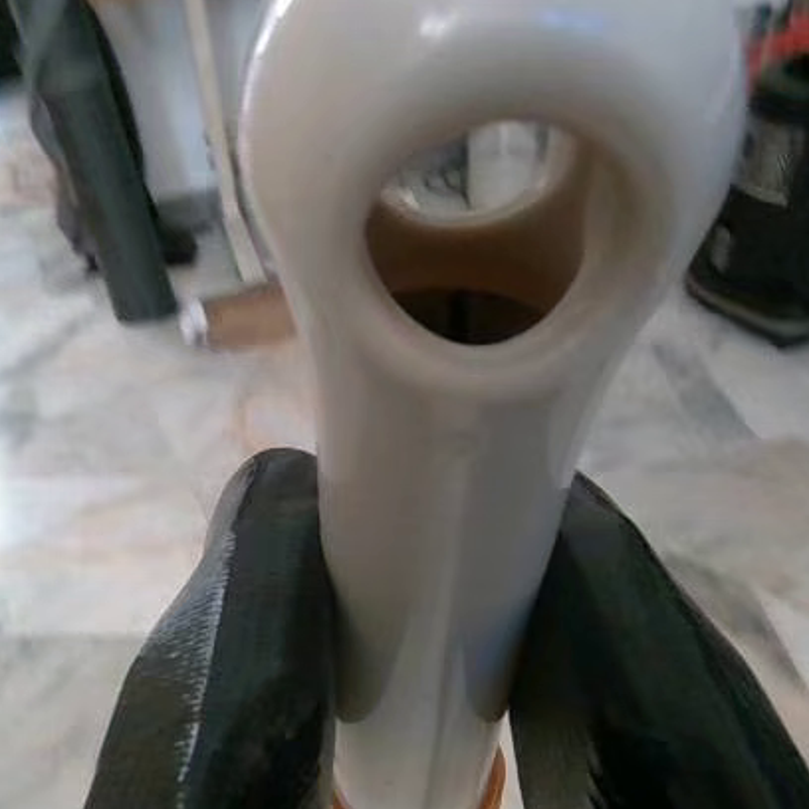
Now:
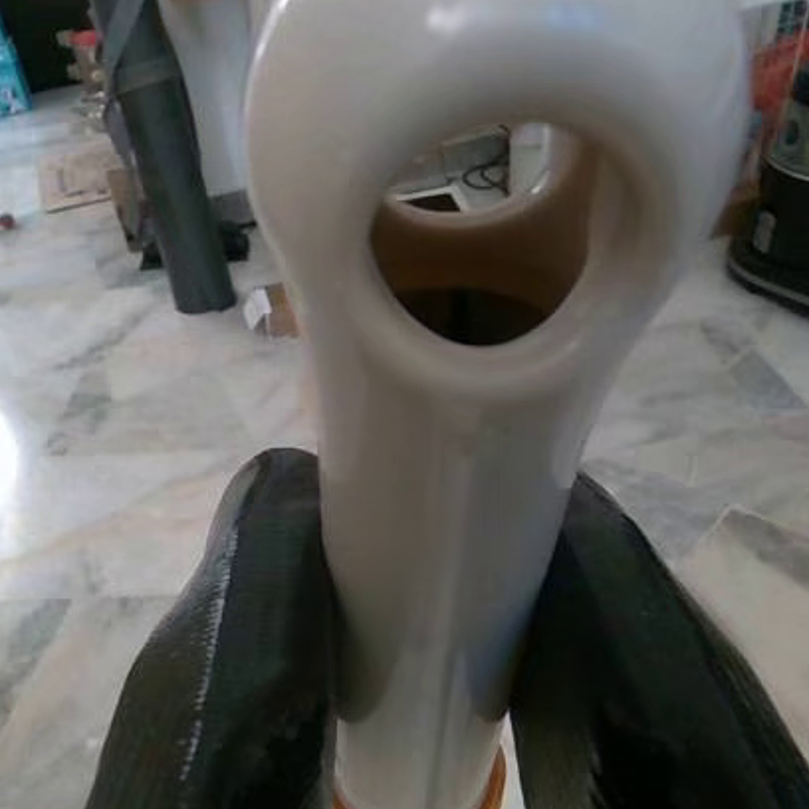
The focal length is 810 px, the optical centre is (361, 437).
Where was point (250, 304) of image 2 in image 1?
[187, 316]
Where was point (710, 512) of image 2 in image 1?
hidden
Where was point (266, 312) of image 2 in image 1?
[202, 326]
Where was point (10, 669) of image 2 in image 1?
out of view
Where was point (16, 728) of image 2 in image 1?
out of view
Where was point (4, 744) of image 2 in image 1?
out of view
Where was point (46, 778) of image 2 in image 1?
out of view
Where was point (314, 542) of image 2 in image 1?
on the gripper
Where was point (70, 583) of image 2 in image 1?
out of view
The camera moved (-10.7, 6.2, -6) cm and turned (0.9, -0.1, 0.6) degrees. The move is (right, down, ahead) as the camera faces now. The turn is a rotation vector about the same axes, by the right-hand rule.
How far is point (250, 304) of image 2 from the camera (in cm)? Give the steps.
Match in image 1: (187, 316)
Lens distortion: small
Corrected for the turn = (187, 316) rotated by (-0.9, 0.1, -0.6) degrees = (188, 331)
Shift in x = 188 - 250 = -62 px
Pixels from centre = 188 - 361 = -173 px
Depth = (focal length · move right - pixels from centre · move ahead) / shift = (810 · (-10.7) - (-173) · (-6)) / (-62) = (-8667 - 1038) / (-62) = -9705 / (-62) = 156.5 cm
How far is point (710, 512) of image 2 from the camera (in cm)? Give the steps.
Match in image 1: hidden, so can't triangulate
Depth by eye ≈ 112.7 cm
